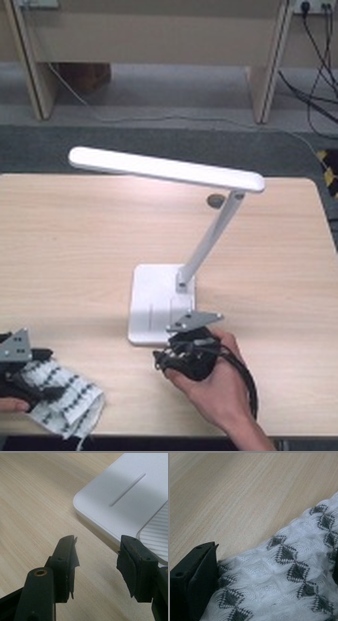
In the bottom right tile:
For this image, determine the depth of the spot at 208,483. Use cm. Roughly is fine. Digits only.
14

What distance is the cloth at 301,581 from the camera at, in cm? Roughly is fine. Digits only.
7

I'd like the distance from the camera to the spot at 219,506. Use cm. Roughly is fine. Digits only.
13

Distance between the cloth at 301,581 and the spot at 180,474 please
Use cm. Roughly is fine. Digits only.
13

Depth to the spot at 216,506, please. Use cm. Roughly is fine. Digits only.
13

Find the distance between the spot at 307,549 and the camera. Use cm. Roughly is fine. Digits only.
8

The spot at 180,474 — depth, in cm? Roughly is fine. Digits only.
14

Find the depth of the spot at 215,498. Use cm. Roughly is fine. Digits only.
13

